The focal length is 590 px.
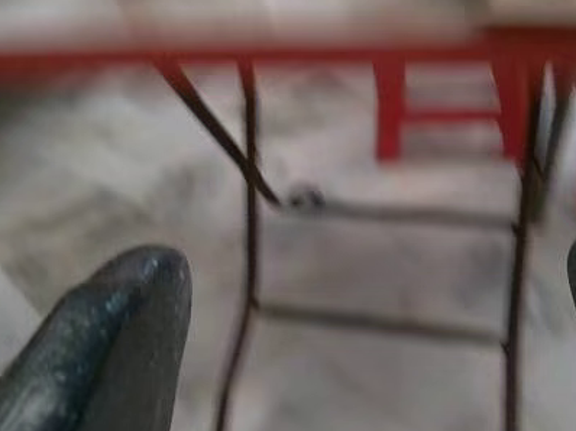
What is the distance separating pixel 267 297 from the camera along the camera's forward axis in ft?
3.210

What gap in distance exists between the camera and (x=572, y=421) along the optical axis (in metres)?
0.785

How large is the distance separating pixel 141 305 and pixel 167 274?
0.55 inches

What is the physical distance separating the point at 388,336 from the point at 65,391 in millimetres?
896

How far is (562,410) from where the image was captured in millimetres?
796

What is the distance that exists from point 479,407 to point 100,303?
85.2 centimetres

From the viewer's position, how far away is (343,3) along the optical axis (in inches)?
9.11

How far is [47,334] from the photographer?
0.216ft

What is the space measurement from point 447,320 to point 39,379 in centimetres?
87.2

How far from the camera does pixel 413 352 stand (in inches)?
35.00

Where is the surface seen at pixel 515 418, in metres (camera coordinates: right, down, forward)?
(0.306, 0.273, 0.760)

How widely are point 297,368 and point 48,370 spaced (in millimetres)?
861

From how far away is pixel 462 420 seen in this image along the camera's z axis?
0.814m

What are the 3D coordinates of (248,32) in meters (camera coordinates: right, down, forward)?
(-0.015, -0.070, 0.231)

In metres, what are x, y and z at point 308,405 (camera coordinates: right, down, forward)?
(0.030, 0.281, 0.856)

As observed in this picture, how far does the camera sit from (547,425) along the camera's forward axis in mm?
786

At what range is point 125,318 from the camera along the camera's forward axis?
0.071 metres

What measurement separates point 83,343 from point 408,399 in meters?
0.840
